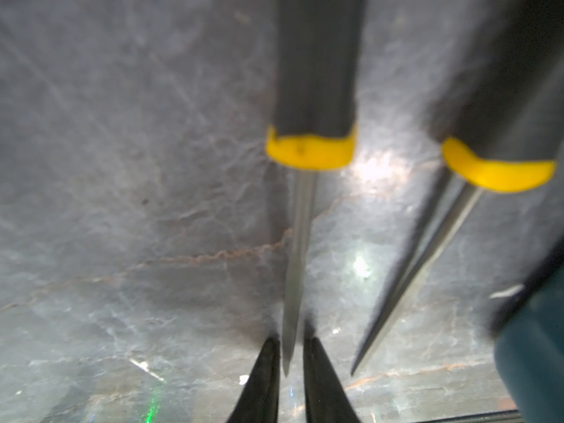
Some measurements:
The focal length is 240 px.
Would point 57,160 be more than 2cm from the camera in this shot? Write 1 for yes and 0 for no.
1
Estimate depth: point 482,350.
Depth: 11.5cm.
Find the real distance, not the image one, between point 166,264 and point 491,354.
They're about 16.1cm apart.
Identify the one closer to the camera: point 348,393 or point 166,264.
It's point 166,264.
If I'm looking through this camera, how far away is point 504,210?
The camera is 5.9cm from point 504,210.
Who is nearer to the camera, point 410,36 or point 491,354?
Point 410,36 is nearer.
